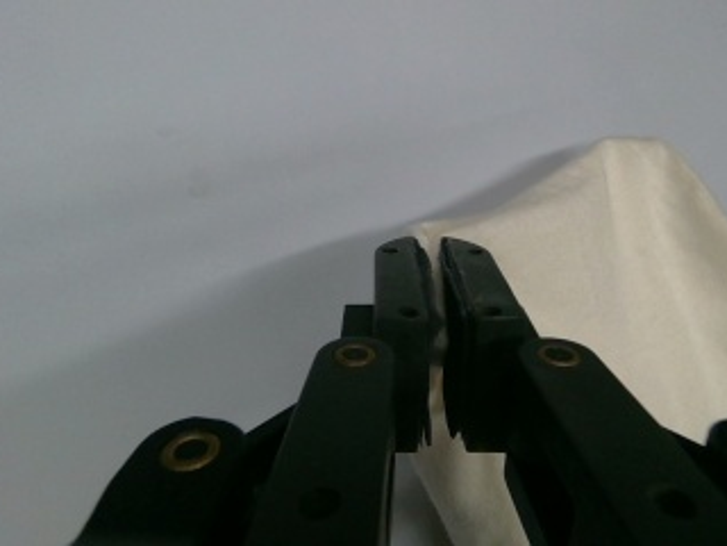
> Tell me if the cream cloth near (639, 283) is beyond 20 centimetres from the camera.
no
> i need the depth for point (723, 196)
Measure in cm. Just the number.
19.3
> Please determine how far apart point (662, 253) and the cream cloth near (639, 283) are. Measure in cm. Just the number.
1.4
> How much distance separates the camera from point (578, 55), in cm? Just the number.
20.1
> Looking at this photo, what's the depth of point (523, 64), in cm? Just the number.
19.1
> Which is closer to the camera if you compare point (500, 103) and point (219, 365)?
point (219, 365)
